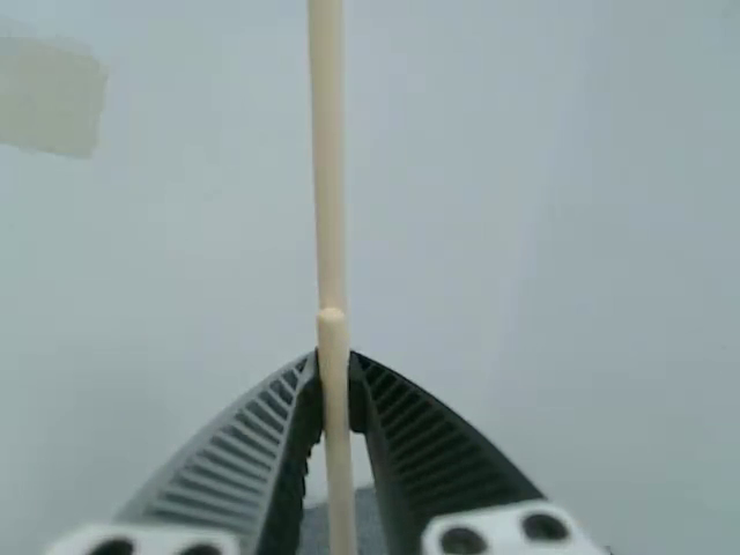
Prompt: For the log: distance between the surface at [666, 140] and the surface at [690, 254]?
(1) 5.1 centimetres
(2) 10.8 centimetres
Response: 2

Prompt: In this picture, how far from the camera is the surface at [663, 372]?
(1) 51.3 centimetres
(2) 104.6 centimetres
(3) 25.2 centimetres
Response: 1

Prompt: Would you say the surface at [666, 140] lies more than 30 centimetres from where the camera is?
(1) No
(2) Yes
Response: 2

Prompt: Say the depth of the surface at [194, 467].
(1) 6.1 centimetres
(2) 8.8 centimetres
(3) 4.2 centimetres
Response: 2

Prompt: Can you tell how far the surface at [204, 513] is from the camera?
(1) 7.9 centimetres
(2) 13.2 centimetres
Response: 1

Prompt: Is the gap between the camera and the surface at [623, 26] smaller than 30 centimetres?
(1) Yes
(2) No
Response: 2

